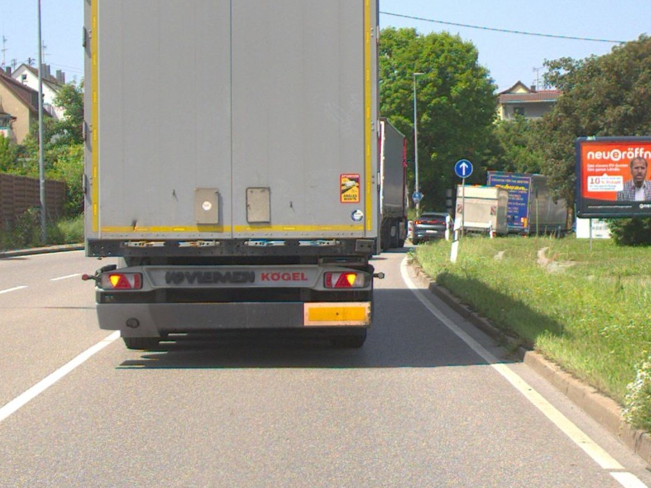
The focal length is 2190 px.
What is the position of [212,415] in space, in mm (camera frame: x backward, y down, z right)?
(-15096, 1173, -779)

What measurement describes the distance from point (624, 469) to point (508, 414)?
2822 mm

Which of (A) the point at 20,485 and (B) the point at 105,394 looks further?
(B) the point at 105,394

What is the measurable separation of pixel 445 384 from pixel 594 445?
463 centimetres

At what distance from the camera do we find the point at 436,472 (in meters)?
12.2

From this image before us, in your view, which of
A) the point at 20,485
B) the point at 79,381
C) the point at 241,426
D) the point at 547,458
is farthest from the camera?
the point at 79,381

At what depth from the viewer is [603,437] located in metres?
13.8

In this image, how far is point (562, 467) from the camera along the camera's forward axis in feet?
40.2

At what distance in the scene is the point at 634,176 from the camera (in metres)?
77.3

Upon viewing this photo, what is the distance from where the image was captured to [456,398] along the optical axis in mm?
16404

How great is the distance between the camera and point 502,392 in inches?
663

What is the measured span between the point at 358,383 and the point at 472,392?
1.47 meters

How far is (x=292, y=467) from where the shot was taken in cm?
1236

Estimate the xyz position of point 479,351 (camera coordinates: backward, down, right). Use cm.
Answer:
(-2113, 103, 148)

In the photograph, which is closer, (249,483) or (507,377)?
(249,483)

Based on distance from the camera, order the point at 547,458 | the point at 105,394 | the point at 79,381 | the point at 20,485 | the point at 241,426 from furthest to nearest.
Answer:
the point at 79,381, the point at 105,394, the point at 241,426, the point at 547,458, the point at 20,485

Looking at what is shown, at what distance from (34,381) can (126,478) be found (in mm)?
6065

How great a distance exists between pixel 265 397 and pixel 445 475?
4652 millimetres

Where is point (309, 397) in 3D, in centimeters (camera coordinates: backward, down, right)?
(-1650, 115, -12)

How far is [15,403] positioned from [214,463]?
379cm

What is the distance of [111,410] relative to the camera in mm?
15519

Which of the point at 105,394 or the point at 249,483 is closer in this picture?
the point at 249,483

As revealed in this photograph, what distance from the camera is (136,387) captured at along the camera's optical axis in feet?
56.5
